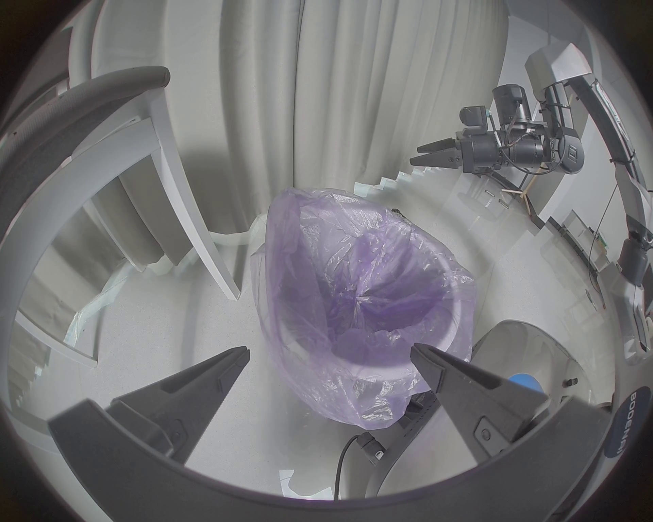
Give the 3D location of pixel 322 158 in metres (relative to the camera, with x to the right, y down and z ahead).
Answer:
(-0.012, -0.338, 0.528)

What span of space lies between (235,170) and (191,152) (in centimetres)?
11.9

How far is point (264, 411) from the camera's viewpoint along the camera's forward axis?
25.0 centimetres

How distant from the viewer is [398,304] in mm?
274

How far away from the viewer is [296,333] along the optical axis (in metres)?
0.127

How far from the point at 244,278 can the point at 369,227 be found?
34.9 cm

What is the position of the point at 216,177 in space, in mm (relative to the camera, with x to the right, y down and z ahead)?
(-269, -208, 367)

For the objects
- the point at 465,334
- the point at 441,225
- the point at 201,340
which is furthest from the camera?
the point at 441,225

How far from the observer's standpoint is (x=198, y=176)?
35.8cm

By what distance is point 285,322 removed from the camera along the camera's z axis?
130mm

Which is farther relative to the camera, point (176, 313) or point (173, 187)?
point (176, 313)

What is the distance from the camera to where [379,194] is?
0.830 meters

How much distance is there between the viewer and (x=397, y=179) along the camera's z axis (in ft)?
3.232

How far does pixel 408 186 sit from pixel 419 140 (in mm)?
276

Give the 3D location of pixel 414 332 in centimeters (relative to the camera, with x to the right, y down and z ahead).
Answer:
(8.8, 7.0, 15.7)

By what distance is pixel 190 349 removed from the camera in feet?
0.990

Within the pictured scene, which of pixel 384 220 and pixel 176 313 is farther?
pixel 176 313

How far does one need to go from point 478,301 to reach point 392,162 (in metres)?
0.728

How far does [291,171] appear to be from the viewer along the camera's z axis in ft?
1.546

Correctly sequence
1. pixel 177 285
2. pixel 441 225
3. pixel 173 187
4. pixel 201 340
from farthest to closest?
pixel 441 225 → pixel 177 285 → pixel 201 340 → pixel 173 187

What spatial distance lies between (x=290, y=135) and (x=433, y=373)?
1.669 feet

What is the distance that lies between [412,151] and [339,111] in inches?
25.17

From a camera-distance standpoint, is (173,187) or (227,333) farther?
(227,333)
